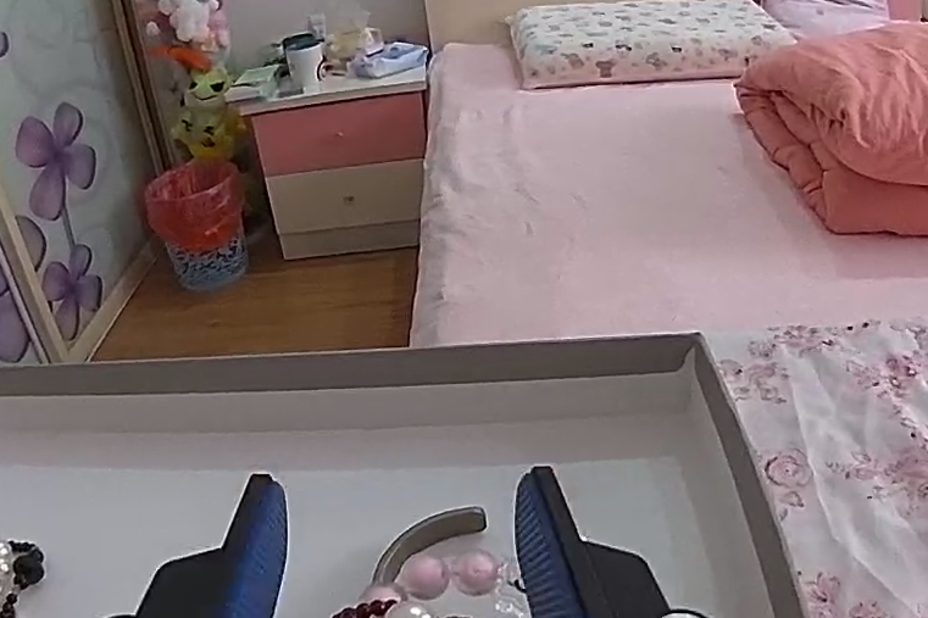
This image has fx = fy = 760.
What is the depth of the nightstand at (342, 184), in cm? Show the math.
Real size: about 46.6 cm
Edges: (331, 76), (350, 252)
Size in pixels = sqrt((350 - 331)^2 + (252 - 76)^2) = 177 px
Distance from the camera = focal length * real size / size in pixels = 760 * 46.6 / 177 = 200.1 cm
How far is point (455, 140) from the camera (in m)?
1.415
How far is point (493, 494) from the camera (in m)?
0.240
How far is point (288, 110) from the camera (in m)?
1.825
